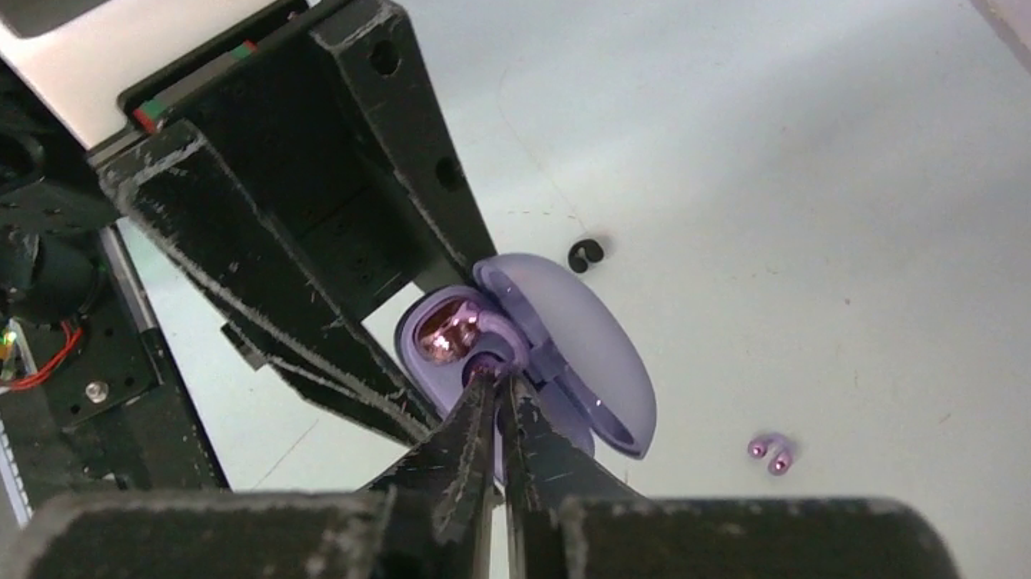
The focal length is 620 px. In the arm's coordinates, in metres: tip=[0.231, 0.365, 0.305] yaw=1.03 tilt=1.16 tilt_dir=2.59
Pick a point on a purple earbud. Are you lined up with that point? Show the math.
Purple earbud: at (765, 441)
Going straight down, the gripper lands at: (496, 456)
Offset right in the image ~ 0.189 m
Offset up in the image ~ 0.010 m
Image right, in the arm's axes = (cos(yaw), sin(yaw)) = (cos(1.03), sin(1.03)) = (0.515, 0.857)
Image up, in the arm's axes = (-sin(yaw), cos(yaw)) = (-0.857, 0.515)
Move = offset right * image right + offset up * image up = 0.189 * (0.515, 0.857) + 0.010 * (-0.857, 0.515) = (0.089, 0.167) m
New position = tip + move = (0.231, 0.365) + (0.089, 0.167) = (0.320, 0.532) m
Length of the move = sqrt(0.089**2 + 0.167**2) = 0.189 m
Lined up (within 0.02 m)? 0.189 >= 0.02, so no
